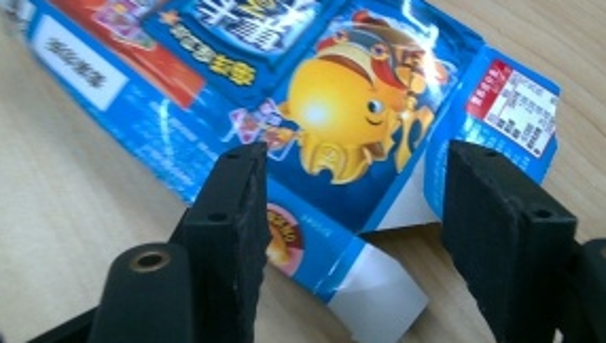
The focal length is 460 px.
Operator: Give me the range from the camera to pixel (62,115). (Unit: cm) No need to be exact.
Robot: ~18cm
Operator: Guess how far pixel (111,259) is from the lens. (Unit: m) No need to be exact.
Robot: ~0.15m
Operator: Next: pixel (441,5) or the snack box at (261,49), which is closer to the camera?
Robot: The snack box at (261,49)
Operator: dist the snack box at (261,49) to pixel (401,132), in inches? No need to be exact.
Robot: ~2in
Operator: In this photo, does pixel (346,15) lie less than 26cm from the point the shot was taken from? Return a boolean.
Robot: True
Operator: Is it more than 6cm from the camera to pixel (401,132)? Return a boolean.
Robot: True
